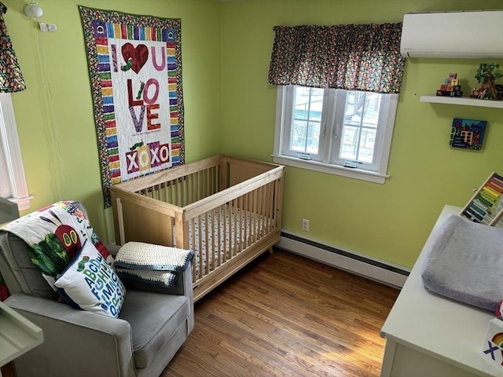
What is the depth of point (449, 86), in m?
2.385
